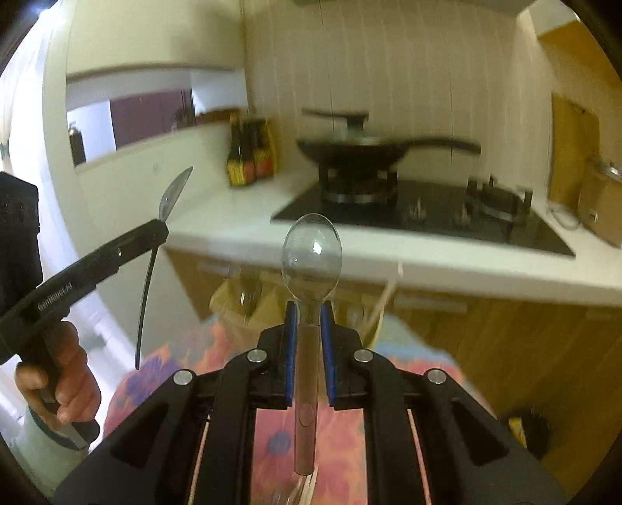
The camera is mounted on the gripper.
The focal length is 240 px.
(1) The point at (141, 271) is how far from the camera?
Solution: I'd estimate 550 millimeters.
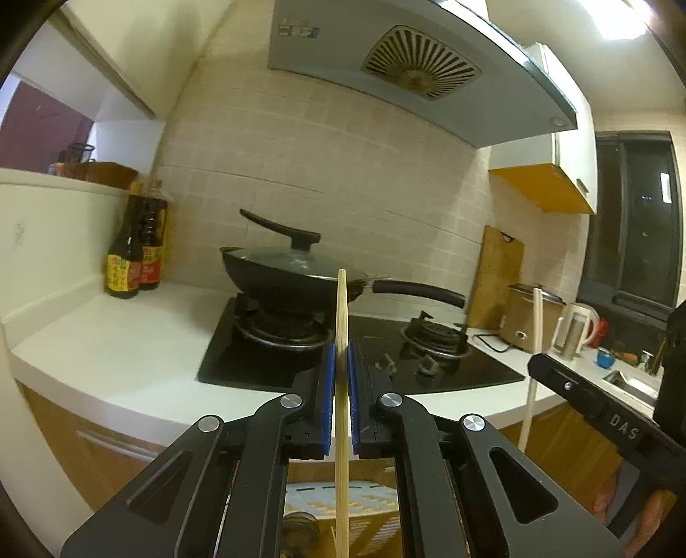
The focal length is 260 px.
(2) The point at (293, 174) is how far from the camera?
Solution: I'd estimate 764 millimeters.
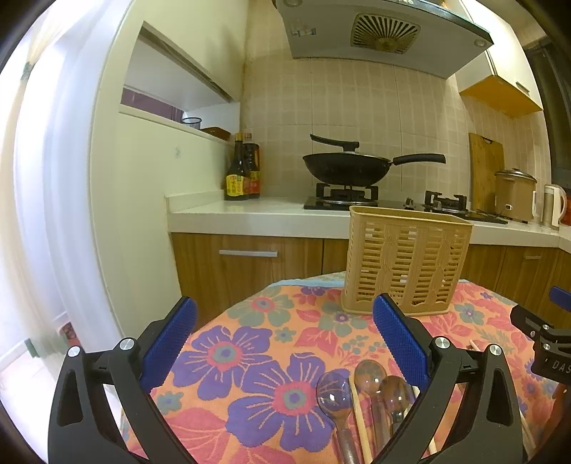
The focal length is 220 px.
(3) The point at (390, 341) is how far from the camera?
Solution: I'd estimate 85 millimeters.
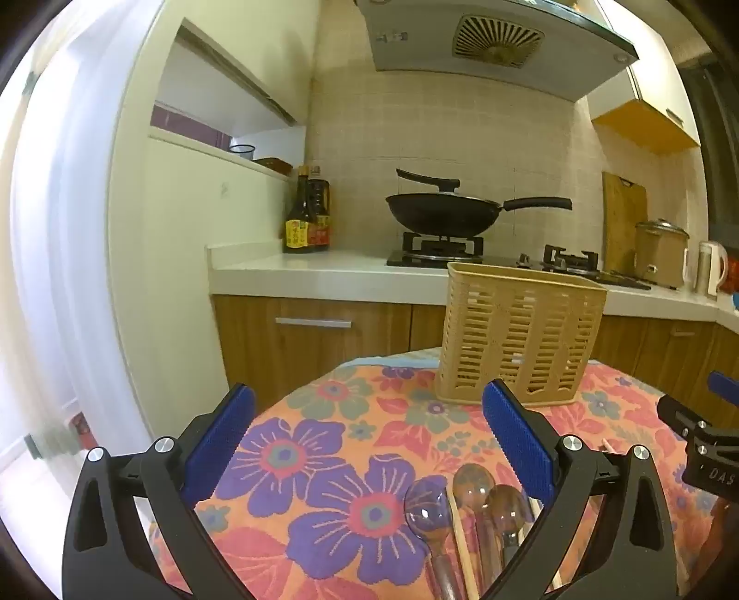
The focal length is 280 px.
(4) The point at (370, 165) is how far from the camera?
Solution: I'd estimate 975 millimeters.
